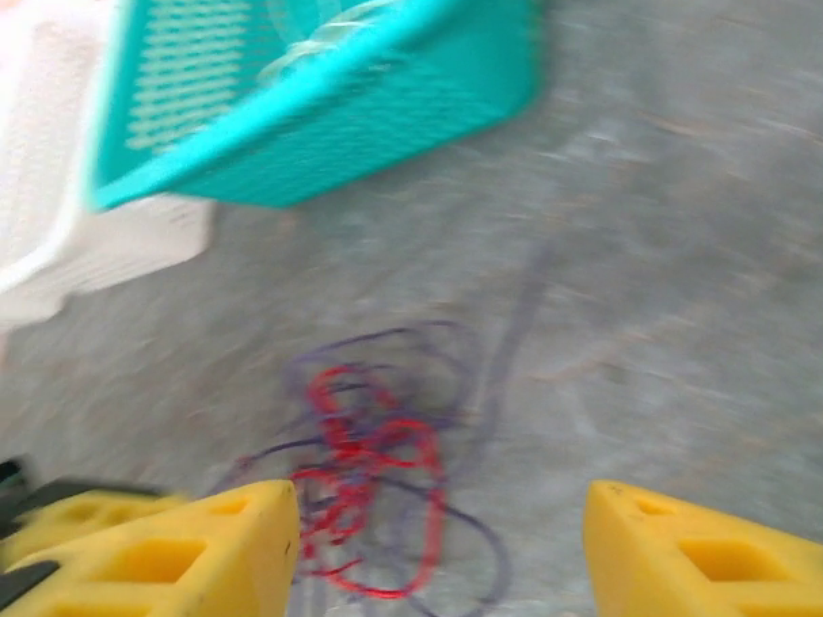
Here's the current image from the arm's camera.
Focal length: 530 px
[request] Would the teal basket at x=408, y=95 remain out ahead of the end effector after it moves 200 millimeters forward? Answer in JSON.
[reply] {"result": false}
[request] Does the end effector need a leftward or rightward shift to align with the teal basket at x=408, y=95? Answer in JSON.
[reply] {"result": "left"}
